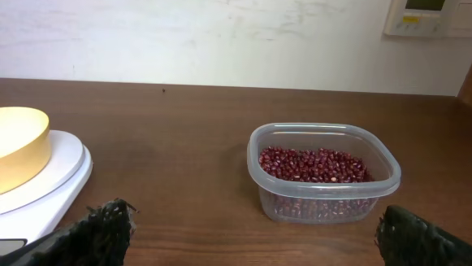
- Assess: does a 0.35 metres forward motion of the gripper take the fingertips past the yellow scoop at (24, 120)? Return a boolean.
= true
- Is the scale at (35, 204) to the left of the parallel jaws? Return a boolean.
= true
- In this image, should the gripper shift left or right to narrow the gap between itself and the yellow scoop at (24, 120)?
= left
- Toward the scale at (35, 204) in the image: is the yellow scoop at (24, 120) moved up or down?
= down
